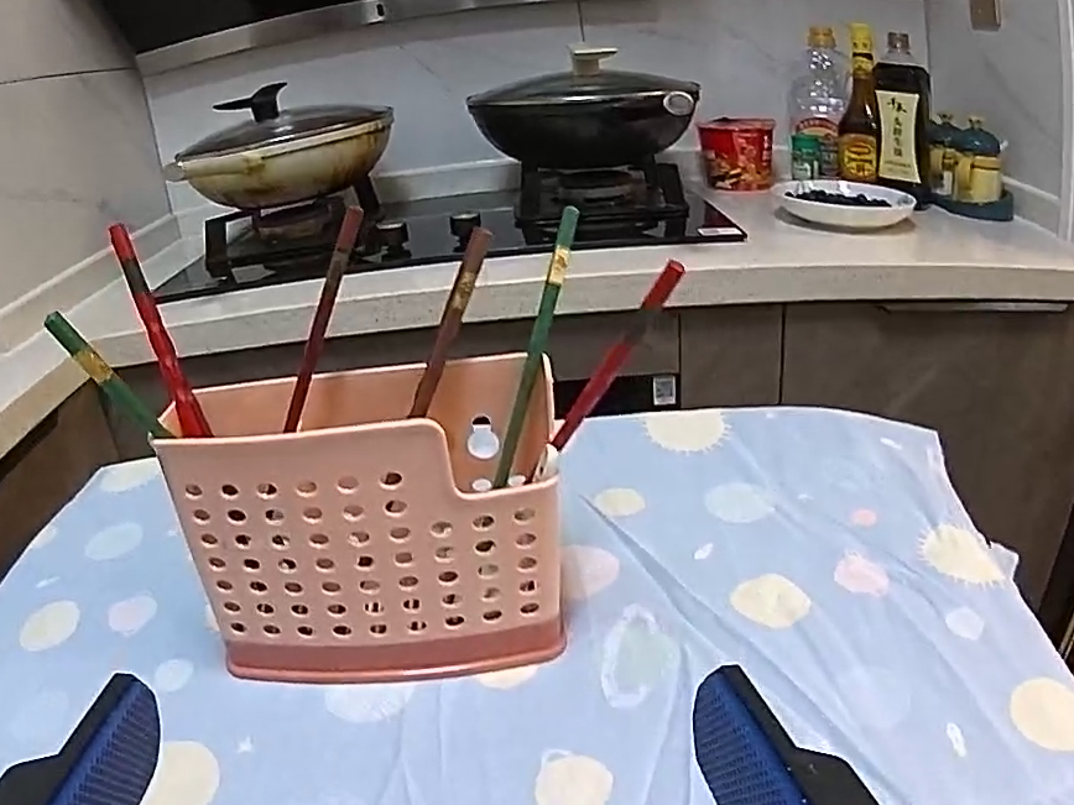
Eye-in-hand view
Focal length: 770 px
### Would the maroon chopstick @ <350, 221> be in the half of this photo touching the neighbouring image if the neighbour went on the right?
(A) no (B) yes
(A)

### To push the maroon chopstick @ <350, 221> away from the green chopstick @ <571, 217>, should I put my hand on the left or right side of the maroon chopstick @ <350, 221>, as seen from the camera?
(A) left (B) right
(B)

### Left or right: which direction should I push the pink slotted utensil basket @ <344, 545> to widen its gap from the photo's centre line?
(A) left (B) right
(A)

